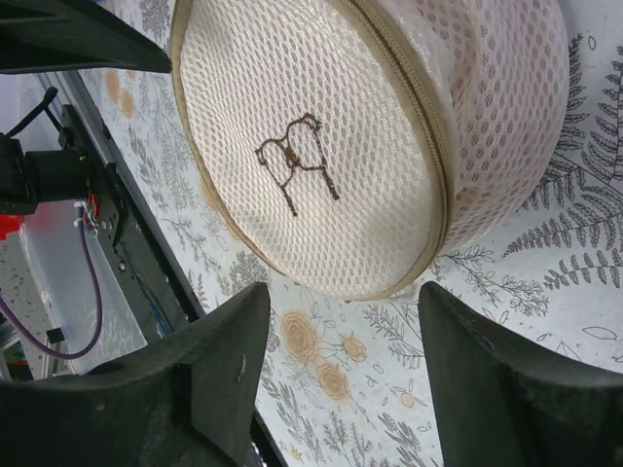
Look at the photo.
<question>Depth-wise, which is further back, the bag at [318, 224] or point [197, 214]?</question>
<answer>point [197, 214]</answer>
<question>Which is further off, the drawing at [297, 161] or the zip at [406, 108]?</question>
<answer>the drawing</answer>
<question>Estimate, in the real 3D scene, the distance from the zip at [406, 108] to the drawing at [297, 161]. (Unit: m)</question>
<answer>approx. 0.07m</answer>
